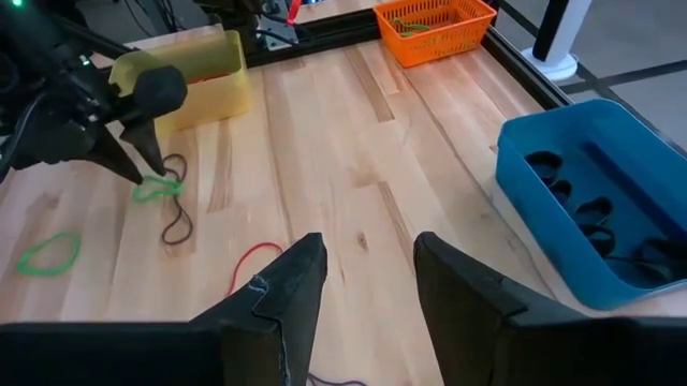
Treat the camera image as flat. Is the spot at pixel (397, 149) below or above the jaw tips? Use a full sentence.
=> In the camera image, the spot at pixel (397, 149) is above the jaw tips.
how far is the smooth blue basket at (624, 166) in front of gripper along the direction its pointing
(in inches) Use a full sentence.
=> The approach-axis offset between the TCP and the smooth blue basket at (624, 166) is 9.5 in.
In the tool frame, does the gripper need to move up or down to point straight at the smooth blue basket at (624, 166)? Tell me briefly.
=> The gripper should go down.
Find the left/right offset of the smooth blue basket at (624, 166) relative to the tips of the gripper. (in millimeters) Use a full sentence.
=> The off-center distance of the smooth blue basket at (624, 166) from the gripper centerline is 276 mm to the right.
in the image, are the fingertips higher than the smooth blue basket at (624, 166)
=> No.
